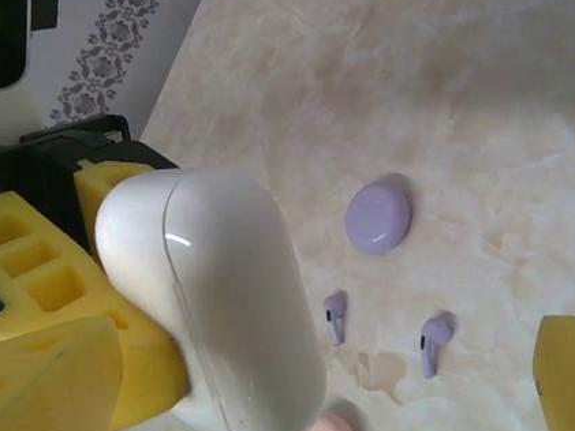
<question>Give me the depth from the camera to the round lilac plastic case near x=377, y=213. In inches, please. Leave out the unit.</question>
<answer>14.3</answer>
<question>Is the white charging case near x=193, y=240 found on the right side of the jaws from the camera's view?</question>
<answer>nope</answer>
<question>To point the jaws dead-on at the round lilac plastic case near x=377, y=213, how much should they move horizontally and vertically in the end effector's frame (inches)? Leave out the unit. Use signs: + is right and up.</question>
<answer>1.4, -5.1</answer>
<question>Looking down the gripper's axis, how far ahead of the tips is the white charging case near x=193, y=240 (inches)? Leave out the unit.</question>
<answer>0.3</answer>
